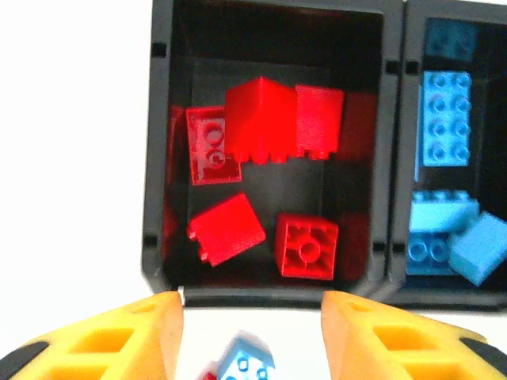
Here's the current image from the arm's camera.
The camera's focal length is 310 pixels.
### Would the right arm have the shorter reach to the blue brick @ (478,251), if arms stood at the photo's left and right edges? Answer in JSON.
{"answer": "yes"}

### If the blue brick @ (478,251) were stacked directly on top of the red lego @ (226,229), which way would the blue brick @ (478,251) have to shift sideways in the image: left or right? Answer in JSON.
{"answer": "left"}

### Going from the top of the image toward the bottom, which do you get to later: the small red studded plastic brick @ (211,166) or the blue brick @ (478,251)? Answer in JSON.
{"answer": "the blue brick"}

